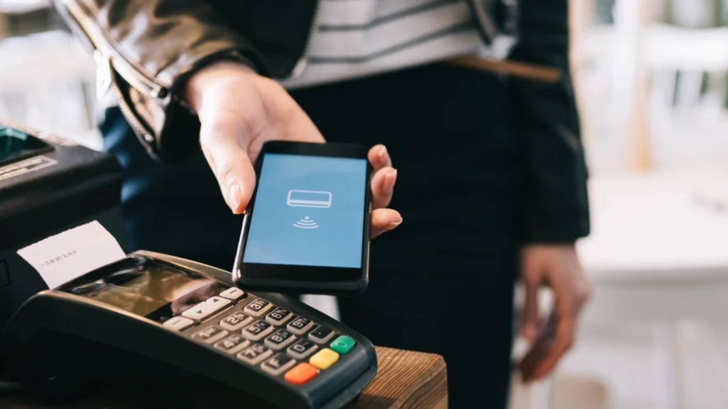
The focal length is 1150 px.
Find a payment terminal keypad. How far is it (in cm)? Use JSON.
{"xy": [264, 335], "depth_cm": 60.3}
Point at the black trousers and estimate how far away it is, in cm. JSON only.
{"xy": [430, 195], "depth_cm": 102.4}
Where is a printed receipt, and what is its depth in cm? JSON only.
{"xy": [72, 254], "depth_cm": 68.2}
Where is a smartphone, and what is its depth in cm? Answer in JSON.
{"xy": [307, 221], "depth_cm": 67.9}
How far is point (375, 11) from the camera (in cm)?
96.0
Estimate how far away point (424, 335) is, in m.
1.02
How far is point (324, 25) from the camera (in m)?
0.95
